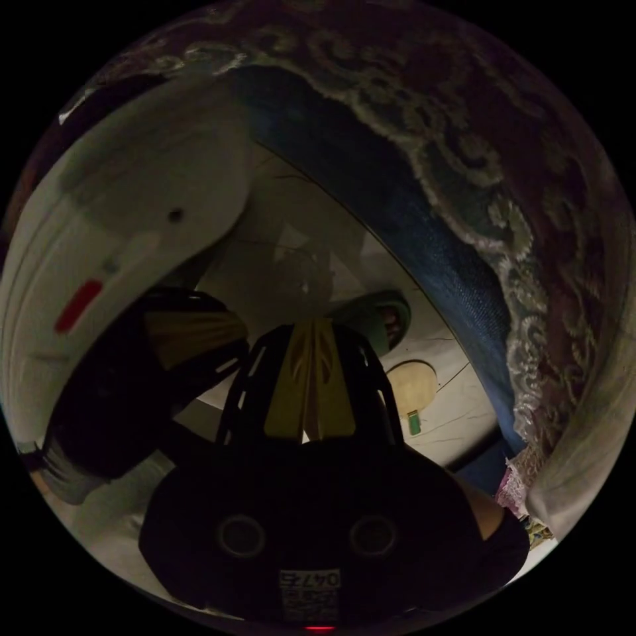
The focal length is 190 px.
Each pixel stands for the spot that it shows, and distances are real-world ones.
Measure the straight-line distance from point (376, 318) to point (430, 399). No need to be exact. Say it as you would aloud.
sixty-four centimetres
Does point (449, 406) sit beyond the 50 centimetres mark from the camera? Reply YES or NO.
YES
Which one is more distant from the lens: point (352, 158) or point (420, 330)?
point (420, 330)
Which object has the greater depth, point (430, 399) or point (376, 318)?
point (430, 399)
Does point (427, 346) fall at a range of less than 40 centimetres from the camera? Reply YES or NO.
NO
does the camera sit more than 200 centimetres from point (426, 384)
Reply YES or NO.
NO
